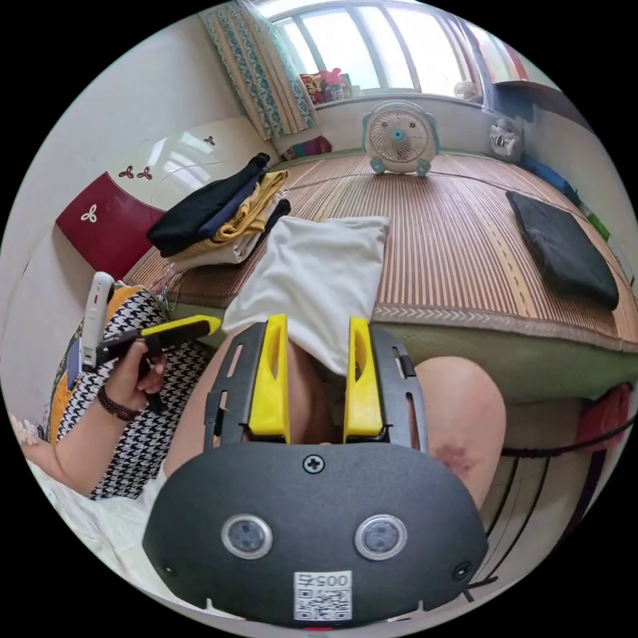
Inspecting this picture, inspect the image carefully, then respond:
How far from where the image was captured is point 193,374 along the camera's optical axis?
19.33 inches

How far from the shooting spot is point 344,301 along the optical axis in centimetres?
28.5

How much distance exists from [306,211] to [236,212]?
0.22 m

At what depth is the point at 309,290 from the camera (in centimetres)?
31.4

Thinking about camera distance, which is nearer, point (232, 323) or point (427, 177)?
point (232, 323)

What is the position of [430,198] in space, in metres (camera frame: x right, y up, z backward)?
(0.305, 0.345, -0.399)

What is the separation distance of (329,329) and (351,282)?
93mm

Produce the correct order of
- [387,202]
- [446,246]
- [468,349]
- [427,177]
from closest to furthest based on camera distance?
[468,349], [446,246], [387,202], [427,177]

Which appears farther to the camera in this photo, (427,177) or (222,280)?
(427,177)

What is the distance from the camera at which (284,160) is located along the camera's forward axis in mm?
1354

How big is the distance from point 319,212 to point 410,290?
36.0 cm

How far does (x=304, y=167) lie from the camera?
3.326ft

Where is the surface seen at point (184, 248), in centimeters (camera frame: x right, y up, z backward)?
(-30.8, 16.5, -33.4)

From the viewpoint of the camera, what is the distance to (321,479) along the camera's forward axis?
0.04 meters

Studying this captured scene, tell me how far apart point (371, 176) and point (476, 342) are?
0.70 meters

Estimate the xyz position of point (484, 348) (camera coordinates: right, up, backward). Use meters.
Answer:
(0.225, -0.036, -0.196)

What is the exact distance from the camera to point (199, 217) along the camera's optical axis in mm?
296

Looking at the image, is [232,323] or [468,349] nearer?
[468,349]

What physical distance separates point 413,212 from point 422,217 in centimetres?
3.3

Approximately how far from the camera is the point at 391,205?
412 mm

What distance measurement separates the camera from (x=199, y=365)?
510mm

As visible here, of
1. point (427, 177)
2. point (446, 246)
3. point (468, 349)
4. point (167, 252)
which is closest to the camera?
point (468, 349)

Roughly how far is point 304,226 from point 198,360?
0.50m
